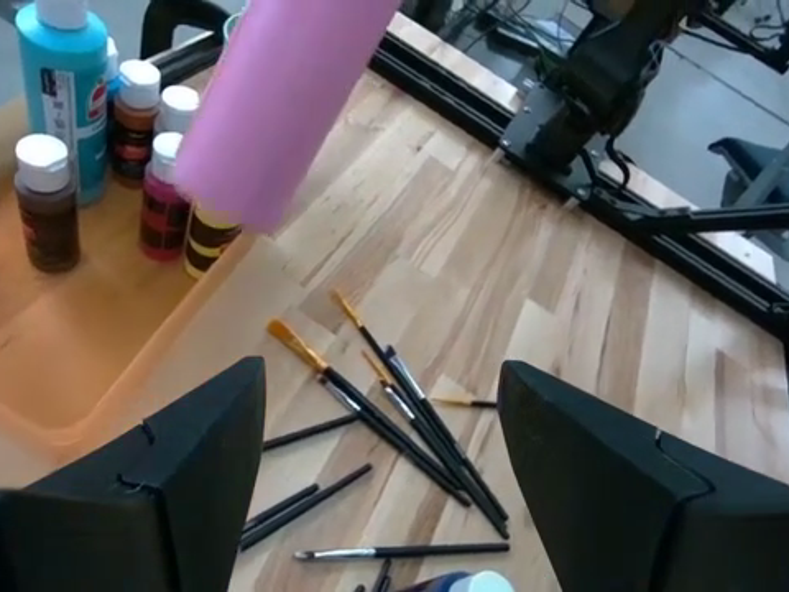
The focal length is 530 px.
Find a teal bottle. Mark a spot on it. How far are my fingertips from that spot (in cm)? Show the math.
Where the fingertips would meet: at (386, 393), depth: about 11.0 cm
Teal bottle: at (64, 74), depth: about 31.4 cm
Forward = object depth - fingertip depth = 31.4 - 11.0 = 20.4 cm
Right of the fingertips: about -17.2 cm
Down from the fingertips: about -15.3 cm
Total distance = sqrt(forward^2 + right^2 + down^2) = sqrt(20.4^2 + (-17.2)^2 + (-15.3)^2) = 30.8 cm
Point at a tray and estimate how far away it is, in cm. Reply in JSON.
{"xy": [55, 379], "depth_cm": 33.2}
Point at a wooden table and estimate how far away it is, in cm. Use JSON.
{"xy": [581, 282], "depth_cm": 57.6}
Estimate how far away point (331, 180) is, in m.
0.53
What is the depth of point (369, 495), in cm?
35.9
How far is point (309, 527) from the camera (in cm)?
33.5
